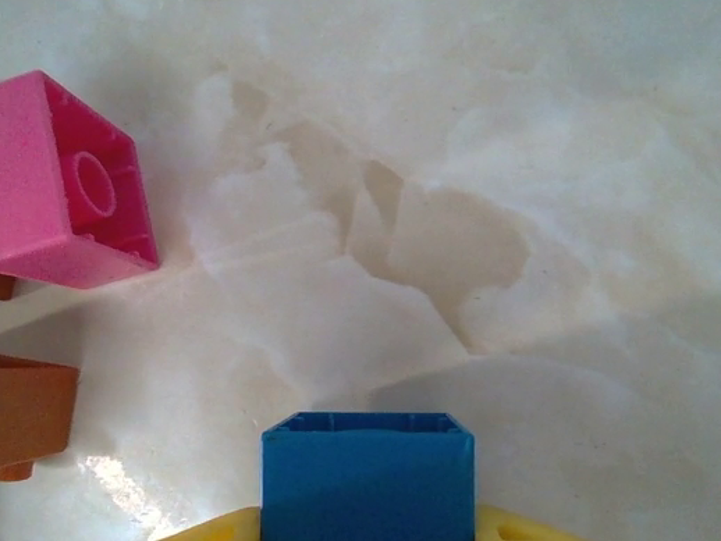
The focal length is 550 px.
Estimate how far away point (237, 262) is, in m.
0.121
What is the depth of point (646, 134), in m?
0.112
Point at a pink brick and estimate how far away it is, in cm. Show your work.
Pixel: (45, 171)
Endpoints: (20, 77), (63, 284)
Size in the image = √((63 − 20)² + (284 − 77)²) = 211 px
Physical size ≈ 3.9 cm
Depth = focal length × physical size ÷ size in the image = 550 × 3.9 ÷ 211 = 10.2 cm
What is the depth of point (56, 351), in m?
0.125
